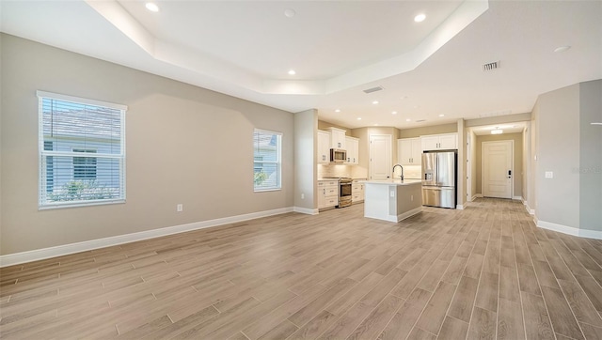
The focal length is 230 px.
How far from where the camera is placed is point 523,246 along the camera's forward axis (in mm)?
3574

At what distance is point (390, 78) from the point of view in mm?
4012

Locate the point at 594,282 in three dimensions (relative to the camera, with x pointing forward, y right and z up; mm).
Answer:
(2445, 3164, -1214)

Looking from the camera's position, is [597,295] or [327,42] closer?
[597,295]

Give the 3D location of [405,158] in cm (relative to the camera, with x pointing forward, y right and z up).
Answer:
(866, 401, 45)

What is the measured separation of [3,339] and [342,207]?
21.5ft

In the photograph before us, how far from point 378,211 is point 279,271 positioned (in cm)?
352

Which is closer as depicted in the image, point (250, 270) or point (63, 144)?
point (250, 270)

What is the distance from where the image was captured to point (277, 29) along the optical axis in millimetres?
3117

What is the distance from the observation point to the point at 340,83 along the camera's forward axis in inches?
184

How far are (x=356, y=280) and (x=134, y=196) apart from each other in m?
3.66

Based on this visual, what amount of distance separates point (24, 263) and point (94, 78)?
264 cm

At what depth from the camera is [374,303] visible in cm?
204

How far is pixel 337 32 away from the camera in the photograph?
316 centimetres

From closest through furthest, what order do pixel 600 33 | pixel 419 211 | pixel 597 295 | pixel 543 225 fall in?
pixel 597 295, pixel 600 33, pixel 543 225, pixel 419 211

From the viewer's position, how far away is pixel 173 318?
1.83 metres

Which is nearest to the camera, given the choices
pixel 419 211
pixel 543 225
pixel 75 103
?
pixel 75 103

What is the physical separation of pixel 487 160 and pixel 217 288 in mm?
11445

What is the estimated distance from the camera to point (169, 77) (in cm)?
410

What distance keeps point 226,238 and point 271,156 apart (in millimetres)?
2691

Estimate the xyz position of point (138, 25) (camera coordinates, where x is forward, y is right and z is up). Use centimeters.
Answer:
(304, -218, 194)

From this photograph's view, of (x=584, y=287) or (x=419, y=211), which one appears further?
(x=419, y=211)

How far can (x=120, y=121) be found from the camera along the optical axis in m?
3.65
